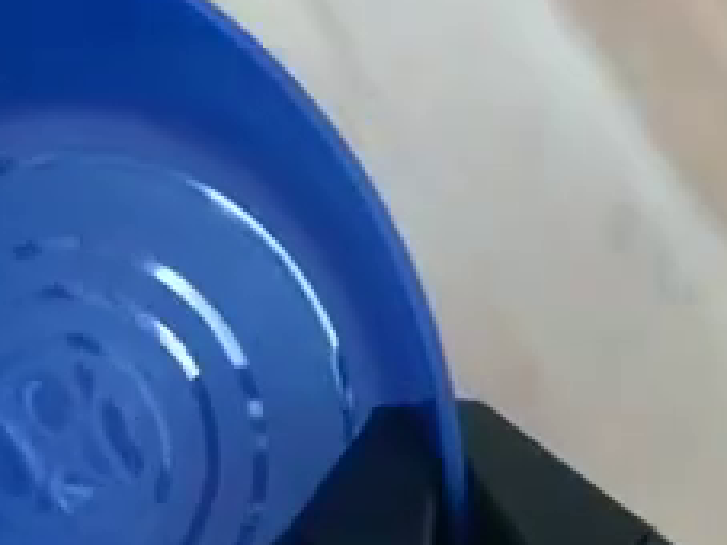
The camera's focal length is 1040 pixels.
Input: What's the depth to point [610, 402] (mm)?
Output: 200 millimetres
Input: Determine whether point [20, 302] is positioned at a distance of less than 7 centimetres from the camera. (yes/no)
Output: no
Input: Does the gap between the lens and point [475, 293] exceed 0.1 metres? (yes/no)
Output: yes
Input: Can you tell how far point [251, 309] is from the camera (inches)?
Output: 5.6 inches
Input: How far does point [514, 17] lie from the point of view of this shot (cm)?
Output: 22.0 centimetres
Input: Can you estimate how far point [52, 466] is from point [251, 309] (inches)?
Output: 1.5 inches
